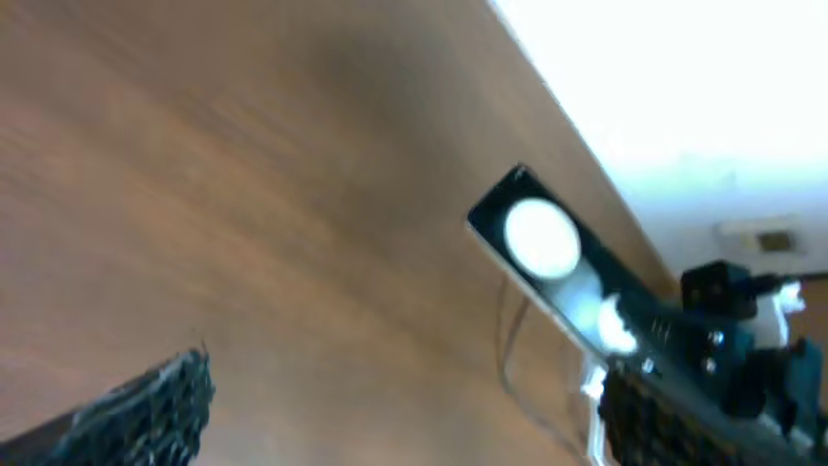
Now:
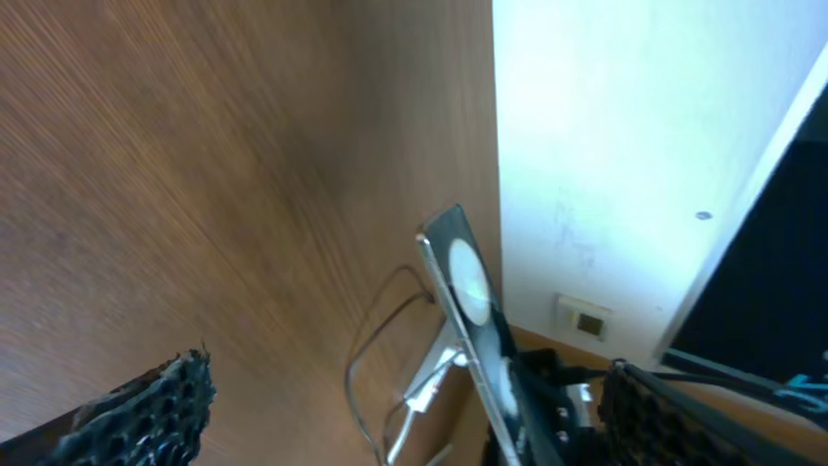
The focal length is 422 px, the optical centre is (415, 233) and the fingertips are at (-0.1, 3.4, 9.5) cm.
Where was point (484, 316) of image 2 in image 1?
[569, 266]
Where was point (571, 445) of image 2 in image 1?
[721, 375]
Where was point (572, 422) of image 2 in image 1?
[731, 346]
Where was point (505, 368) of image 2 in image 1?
[611, 308]
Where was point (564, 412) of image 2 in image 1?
[719, 336]
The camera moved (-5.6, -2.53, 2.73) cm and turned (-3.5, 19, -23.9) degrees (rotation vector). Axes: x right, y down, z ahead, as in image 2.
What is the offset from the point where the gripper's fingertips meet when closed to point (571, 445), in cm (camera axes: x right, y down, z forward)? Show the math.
Match in image 1: (721, 375)
Lens distortion: small
Without the rotation = (721, 375) rotated by (3.5, -19, 23.9) degrees = (481, 399)
Shift in x = 481 - 571 = -90 px
Pixels from centre = 481 - 415 = 66 px
Depth = (focal length * move right - pixels from centre * move ahead) / shift = (422 * (-5.6) - 66 * 2.73) / (-90) = (-2363.2 - 180.18) / (-90) = -2543.38 / (-90) = 28.3 cm
Right of the camera ~ 10.5 cm
Down from the camera ~ 14.4 cm
From the fingertips = (right, down, depth) - fingertips = (10.5, 14.4, 28.3) - (-0.1, 3.4, 9.5) = (10.6, 11.0, 18.8) cm
Between the fingers? no
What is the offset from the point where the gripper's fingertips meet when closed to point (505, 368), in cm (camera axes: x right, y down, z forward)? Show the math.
Match in image 1: (611, 308)
Lens distortion: small
Without the rotation = (611, 308) rotated by (3.5, -19, 23.9) degrees = (424, 316)
Shift in x = 424 - 505 = -81 px
Pixels from centre = 424 - 415 = 9 px
Depth = (focal length * move right - pixels from centre * move ahead) / shift = (422 * (-5.6) - 9 * 2.73) / (-81) = (-2363.2 - 24.57) / (-81) = -2387.77 / (-81) = 29.5 cm
Right of the camera = (x - centre x) * depth / focal length = (505 - 415) * 29.5 / 422 = 6.3 cm
Down from the camera = (y - centre y) * depth / focal length = (368 - 233) * 29.5 / 422 = 9.4 cm
From the fingertips = (right, down, depth) - fingertips = (6.3, 9.4, 29.5) - (-0.1, 3.4, 9.5) = (6.4, 6.0, 20.0) cm
Between the fingers? no
